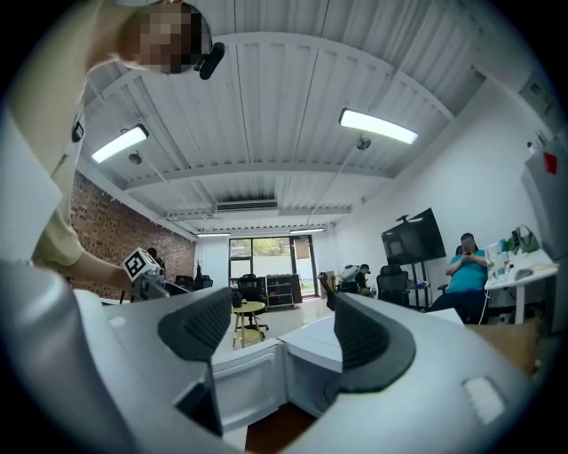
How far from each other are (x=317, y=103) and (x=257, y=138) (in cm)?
104.3

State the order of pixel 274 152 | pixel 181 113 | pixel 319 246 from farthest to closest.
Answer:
pixel 319 246 > pixel 274 152 > pixel 181 113

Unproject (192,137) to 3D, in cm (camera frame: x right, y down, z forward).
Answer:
(-146.0, -129.5, 174.0)

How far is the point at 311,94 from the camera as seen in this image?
4.537 ft

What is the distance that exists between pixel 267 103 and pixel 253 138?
0.612 metres

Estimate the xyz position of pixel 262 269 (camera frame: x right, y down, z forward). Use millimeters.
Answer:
(-662, 1684, 4210)

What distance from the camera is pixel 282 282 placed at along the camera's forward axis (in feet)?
12.783

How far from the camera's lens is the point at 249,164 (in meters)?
2.406

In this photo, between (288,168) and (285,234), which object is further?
(285,234)

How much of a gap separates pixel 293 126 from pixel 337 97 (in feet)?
2.518

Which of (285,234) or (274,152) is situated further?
(285,234)

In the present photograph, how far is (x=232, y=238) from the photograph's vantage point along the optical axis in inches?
180.90

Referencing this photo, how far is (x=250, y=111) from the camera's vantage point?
5.082 feet

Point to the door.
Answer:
(234, 386)

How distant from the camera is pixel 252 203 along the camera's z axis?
3.435 meters

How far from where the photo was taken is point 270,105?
151.3cm

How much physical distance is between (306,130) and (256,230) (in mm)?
3517

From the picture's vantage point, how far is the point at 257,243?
4527 millimetres
